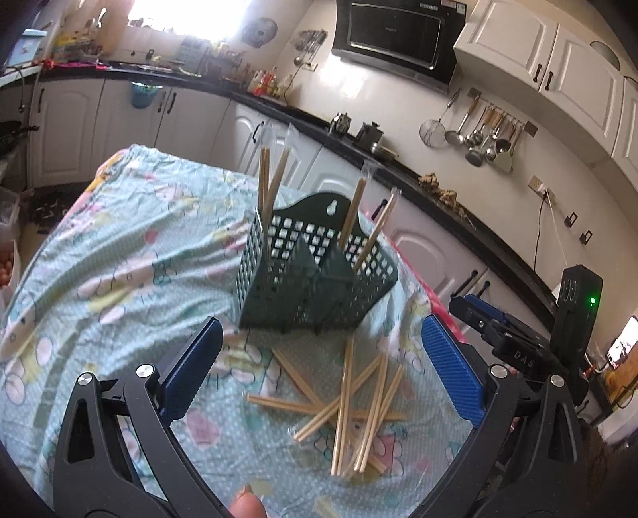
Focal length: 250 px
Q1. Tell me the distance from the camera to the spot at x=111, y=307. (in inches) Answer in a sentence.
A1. The distance from the camera to the spot at x=111, y=307 is 7.4 inches.

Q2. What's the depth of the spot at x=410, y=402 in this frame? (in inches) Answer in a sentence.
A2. In this image, the depth of the spot at x=410, y=402 is roughly 10.8 inches.

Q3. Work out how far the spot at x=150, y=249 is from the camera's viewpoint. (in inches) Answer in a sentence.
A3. The range from the camera to the spot at x=150, y=249 is 10.9 inches.

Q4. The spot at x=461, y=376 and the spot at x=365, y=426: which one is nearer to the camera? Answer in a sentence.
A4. In this photo, of the spot at x=461, y=376 and the spot at x=365, y=426, the one closer to the camera is the spot at x=461, y=376.

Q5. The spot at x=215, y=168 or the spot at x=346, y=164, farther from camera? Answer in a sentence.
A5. Of the spot at x=215, y=168 and the spot at x=346, y=164, the camera is farther from the spot at x=346, y=164.

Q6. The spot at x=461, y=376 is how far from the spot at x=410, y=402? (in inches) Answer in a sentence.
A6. The real-world distance between the spot at x=410, y=402 and the spot at x=461, y=376 is approximately 10.5 inches.

